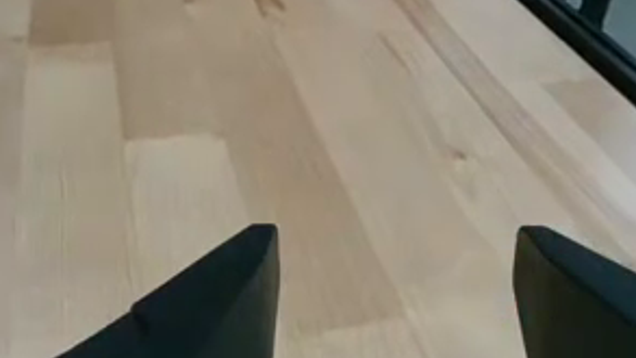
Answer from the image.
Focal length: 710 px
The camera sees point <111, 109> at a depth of 0.36 metres.
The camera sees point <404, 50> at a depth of 0.43 metres.
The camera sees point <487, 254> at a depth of 0.30 metres.
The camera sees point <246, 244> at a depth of 0.10 metres.
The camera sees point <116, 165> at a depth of 0.33 metres.
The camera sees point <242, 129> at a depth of 0.36 metres.
